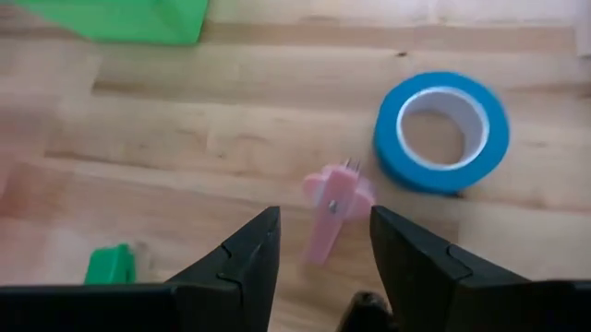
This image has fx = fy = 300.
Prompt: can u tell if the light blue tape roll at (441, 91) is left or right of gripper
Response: Right.

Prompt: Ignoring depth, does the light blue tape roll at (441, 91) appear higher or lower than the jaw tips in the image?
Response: Higher.

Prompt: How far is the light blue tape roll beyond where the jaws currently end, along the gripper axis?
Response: 5.6 centimetres.

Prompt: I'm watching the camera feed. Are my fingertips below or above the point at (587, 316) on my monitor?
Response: Above.

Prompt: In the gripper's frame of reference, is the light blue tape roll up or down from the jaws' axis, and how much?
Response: Up 3.8 centimetres.

